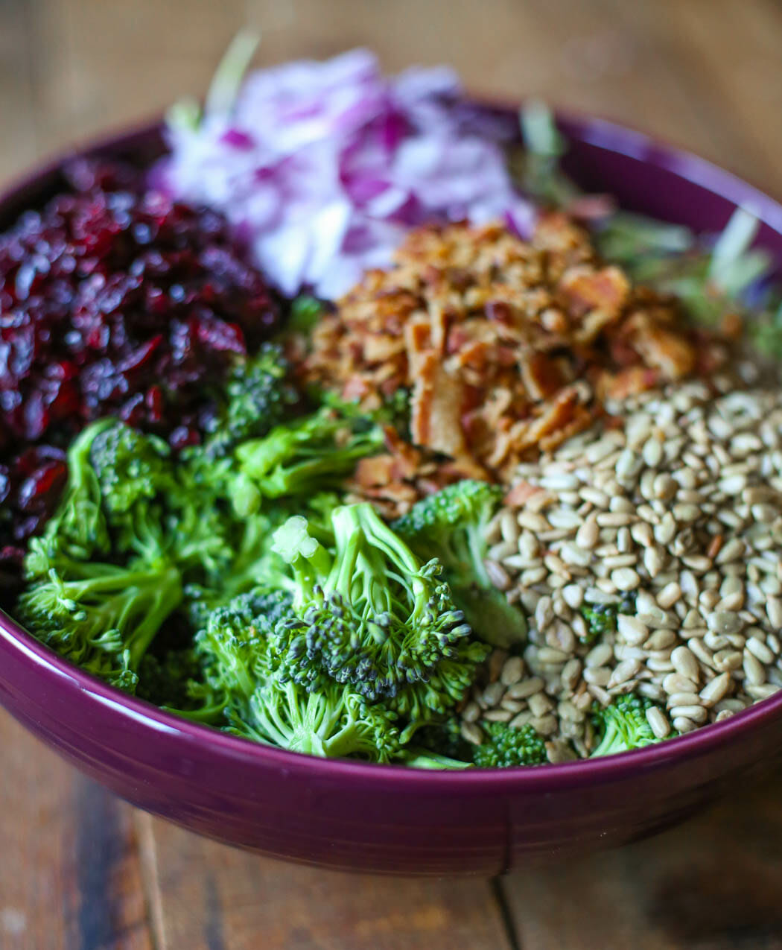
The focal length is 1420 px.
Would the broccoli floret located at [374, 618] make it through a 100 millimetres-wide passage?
yes

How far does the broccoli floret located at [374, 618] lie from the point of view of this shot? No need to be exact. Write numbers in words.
three hundred fifty-seven millimetres

